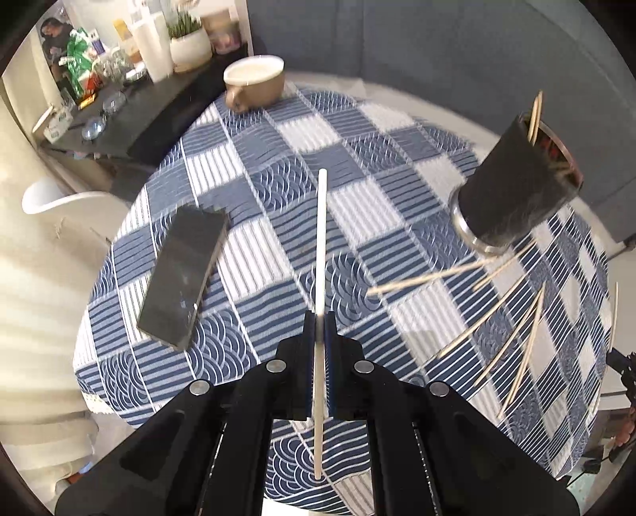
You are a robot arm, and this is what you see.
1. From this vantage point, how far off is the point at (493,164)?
200 mm.
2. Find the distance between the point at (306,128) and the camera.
332 mm.
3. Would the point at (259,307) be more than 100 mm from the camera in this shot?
Yes.
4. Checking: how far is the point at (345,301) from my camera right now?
248 mm.
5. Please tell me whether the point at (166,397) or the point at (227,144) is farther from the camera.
The point at (227,144).
